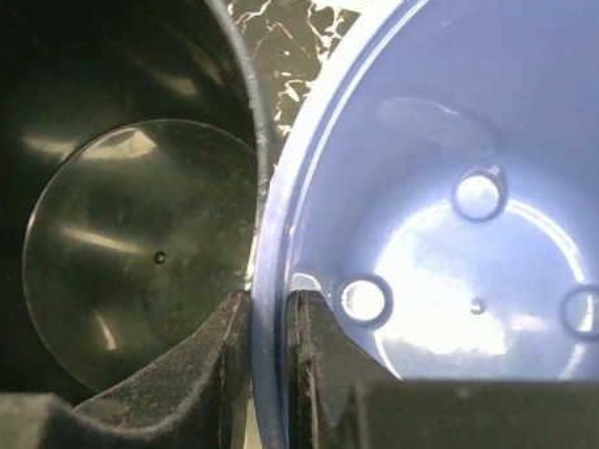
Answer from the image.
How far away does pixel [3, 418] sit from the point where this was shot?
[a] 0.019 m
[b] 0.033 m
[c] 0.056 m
[b]
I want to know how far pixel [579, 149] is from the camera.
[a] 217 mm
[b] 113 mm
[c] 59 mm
[a]
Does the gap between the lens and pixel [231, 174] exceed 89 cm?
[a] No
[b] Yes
[a]
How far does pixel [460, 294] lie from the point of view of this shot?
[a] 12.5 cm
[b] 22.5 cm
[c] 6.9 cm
[b]
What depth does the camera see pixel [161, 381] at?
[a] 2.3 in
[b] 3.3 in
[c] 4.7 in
[b]
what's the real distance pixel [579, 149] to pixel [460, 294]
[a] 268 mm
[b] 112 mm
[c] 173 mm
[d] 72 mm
[d]
